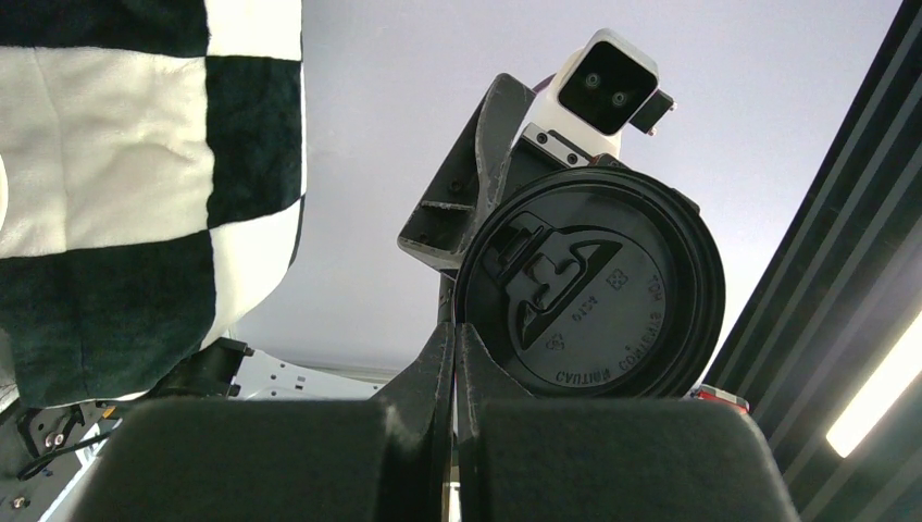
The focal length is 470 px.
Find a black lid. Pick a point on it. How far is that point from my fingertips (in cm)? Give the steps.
Where the fingertips would meet: at (456, 325), depth ≈ 14.9 cm
Black lid: at (590, 285), depth ≈ 16.3 cm
Ahead = object depth - fingertip depth = 16.3 - 14.9 = 1.4 cm
Right of the fingertips ≈ 4.7 cm
Down from the fingertips ≈ -1.2 cm
Distance = √(ahead² + right² + down²) = √(1.4² + 4.7² + (-1.2)²) = 5.0 cm
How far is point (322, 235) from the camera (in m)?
0.779
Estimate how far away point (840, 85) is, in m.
0.679
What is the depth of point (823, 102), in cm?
69.2
